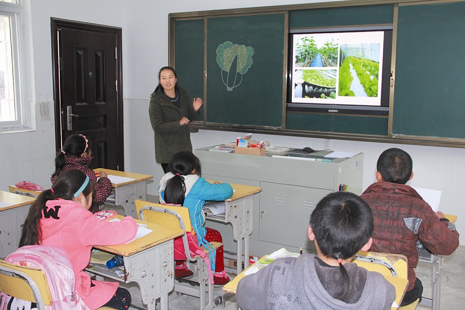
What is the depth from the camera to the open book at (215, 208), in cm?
336.3
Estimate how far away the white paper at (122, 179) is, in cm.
379.1
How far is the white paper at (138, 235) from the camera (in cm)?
250.0
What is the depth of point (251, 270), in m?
1.978
